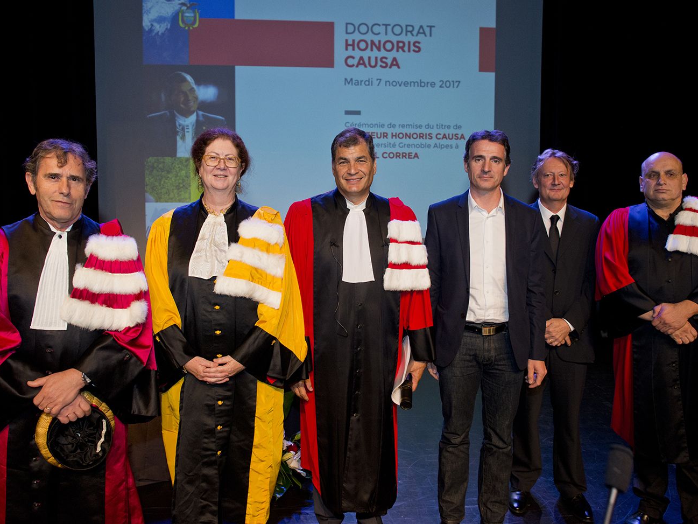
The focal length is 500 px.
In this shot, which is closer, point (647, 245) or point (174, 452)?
point (174, 452)

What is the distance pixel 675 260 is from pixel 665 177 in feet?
1.40

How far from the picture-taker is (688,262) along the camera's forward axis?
99.2 inches

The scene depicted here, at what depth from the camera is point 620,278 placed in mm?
2543

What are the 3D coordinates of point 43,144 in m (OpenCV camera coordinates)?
(-1.17, -0.45, 1.92)

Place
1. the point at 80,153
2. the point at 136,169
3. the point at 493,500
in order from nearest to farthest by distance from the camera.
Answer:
the point at 80,153 → the point at 493,500 → the point at 136,169

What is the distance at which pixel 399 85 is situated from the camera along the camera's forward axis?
4872mm

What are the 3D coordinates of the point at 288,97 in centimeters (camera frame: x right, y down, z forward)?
(-58, -160, 485)

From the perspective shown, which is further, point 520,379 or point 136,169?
point 136,169

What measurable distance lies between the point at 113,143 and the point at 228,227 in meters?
3.47

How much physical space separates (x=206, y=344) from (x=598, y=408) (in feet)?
12.3

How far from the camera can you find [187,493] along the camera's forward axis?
6.60ft

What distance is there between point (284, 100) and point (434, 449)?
11.2ft

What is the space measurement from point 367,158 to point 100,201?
368 centimetres

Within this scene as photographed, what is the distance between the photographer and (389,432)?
7.54ft

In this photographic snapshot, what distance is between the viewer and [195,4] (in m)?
4.74

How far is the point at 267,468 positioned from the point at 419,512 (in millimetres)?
1053

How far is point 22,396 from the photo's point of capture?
1797mm

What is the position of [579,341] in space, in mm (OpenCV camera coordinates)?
(1237, 427, 2673)

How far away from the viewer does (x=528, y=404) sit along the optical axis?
9.09 feet

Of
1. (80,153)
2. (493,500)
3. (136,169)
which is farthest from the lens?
(136,169)

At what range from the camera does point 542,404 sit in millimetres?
4585
